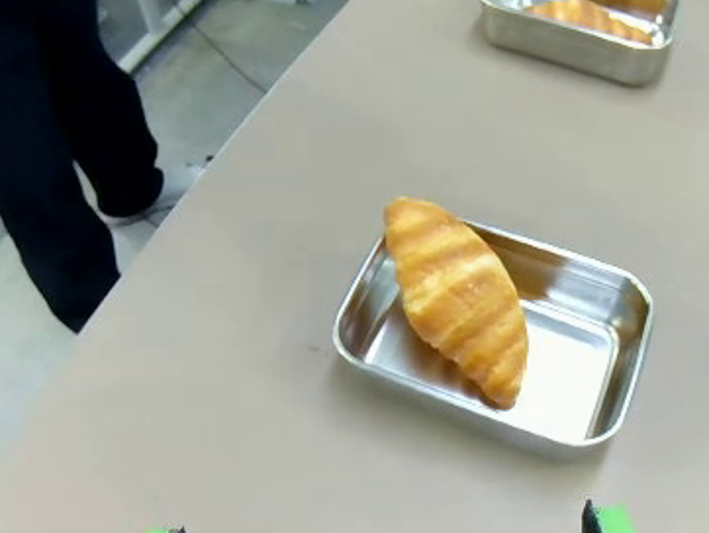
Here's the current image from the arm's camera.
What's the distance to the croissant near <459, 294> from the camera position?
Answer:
0.424 metres
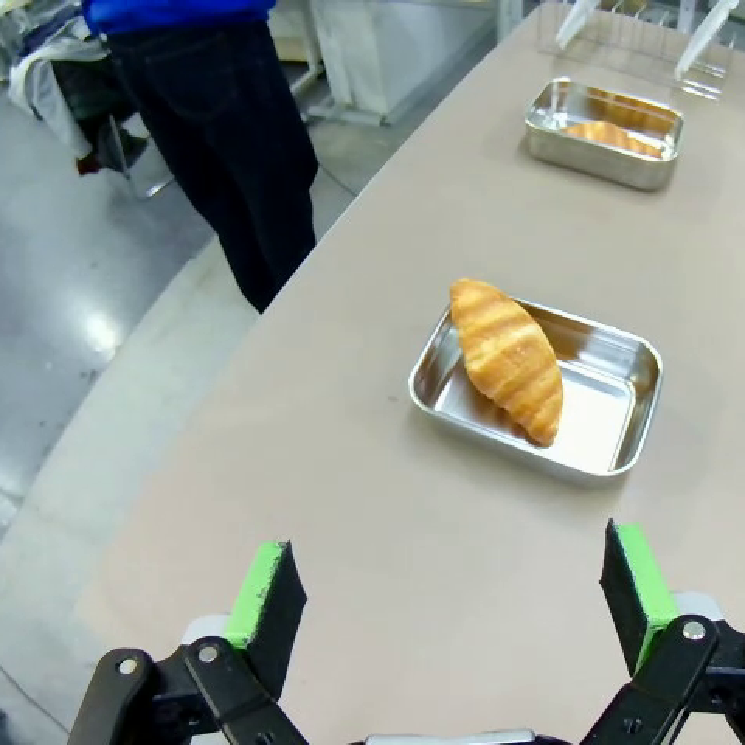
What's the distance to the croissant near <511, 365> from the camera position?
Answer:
0.424 metres
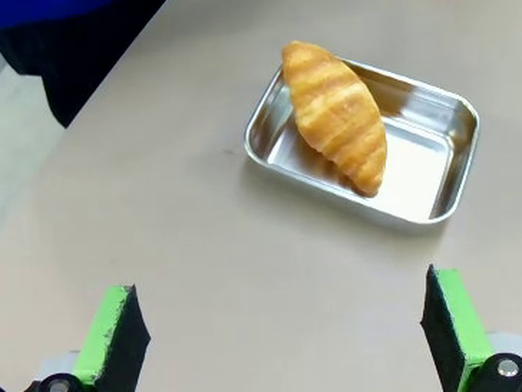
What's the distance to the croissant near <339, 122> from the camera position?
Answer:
0.423 metres
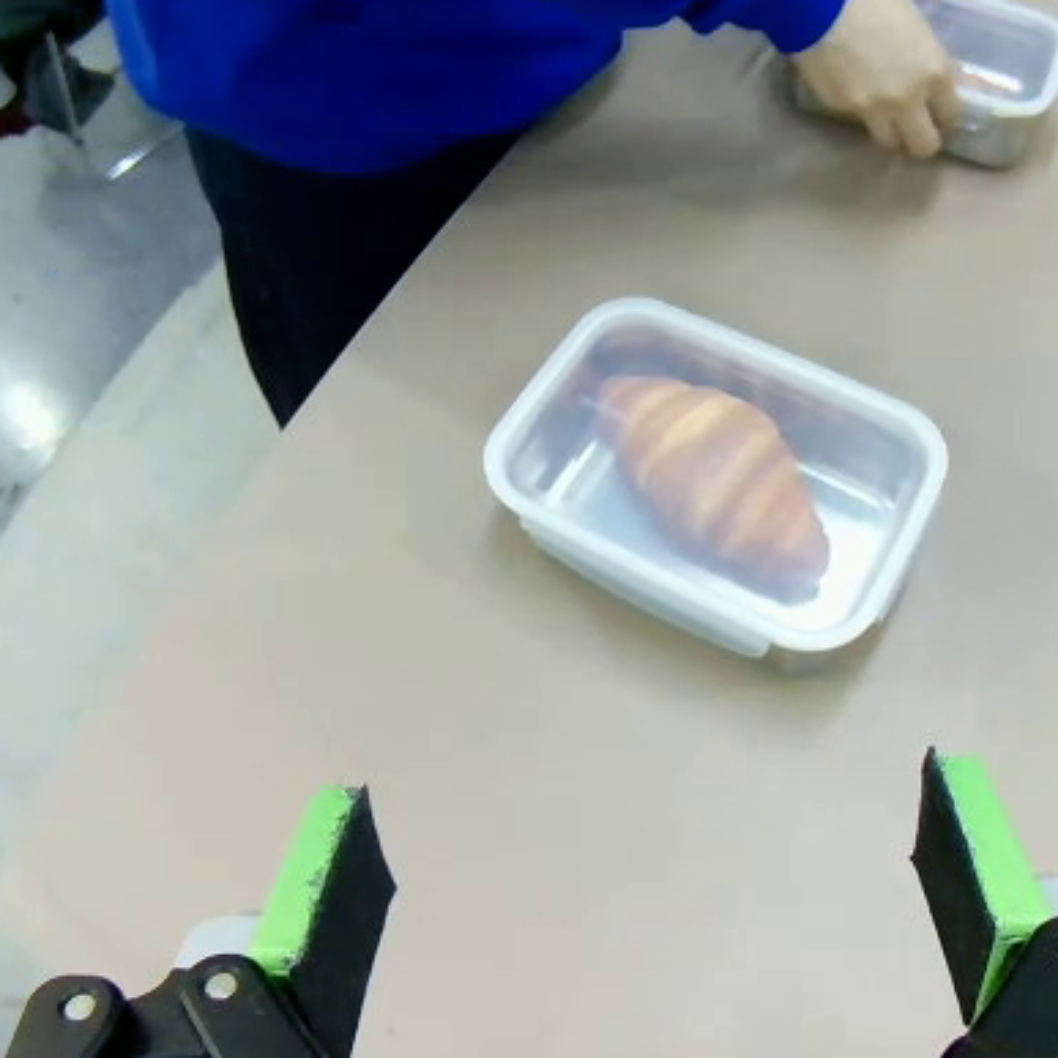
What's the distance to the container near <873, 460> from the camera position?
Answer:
0.480 metres
